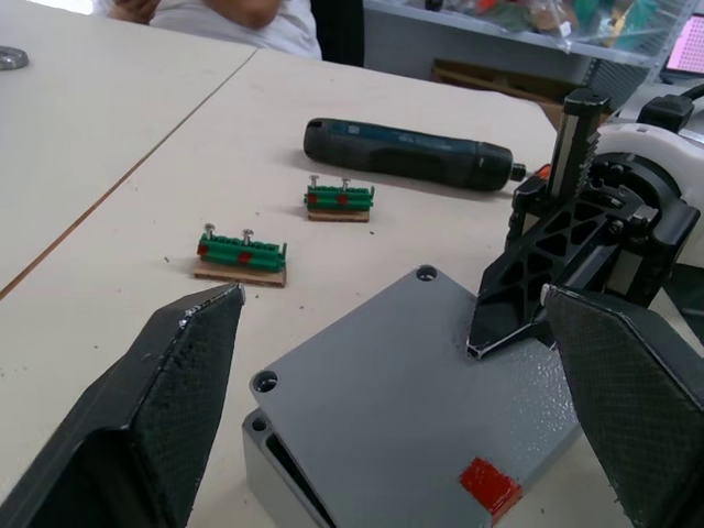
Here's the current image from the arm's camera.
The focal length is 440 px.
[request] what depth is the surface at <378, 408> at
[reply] Measured from the camera, the surface at <378, 408> is 0.12 meters away.
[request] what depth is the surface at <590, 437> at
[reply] Measured from the camera, the surface at <590, 437> is 0.08 meters away.
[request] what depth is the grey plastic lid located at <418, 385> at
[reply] Measured from the camera, the grey plastic lid located at <418, 385> is 0.13 meters away.
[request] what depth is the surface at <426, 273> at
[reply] Measured from the camera, the surface at <426, 273> is 0.16 meters away.
